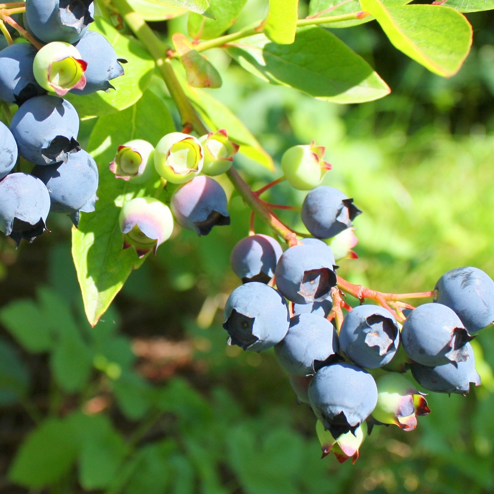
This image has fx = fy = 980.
* **the green leaf seen at (111, 196) depth:** 201 mm.
* **width (the cluster of blueberries seen at (359, 336)):** 45 mm.
* **Euclidean the green leaf seen at (111, 196)–the cluster of blueberries seen at (359, 336):** 57 mm.
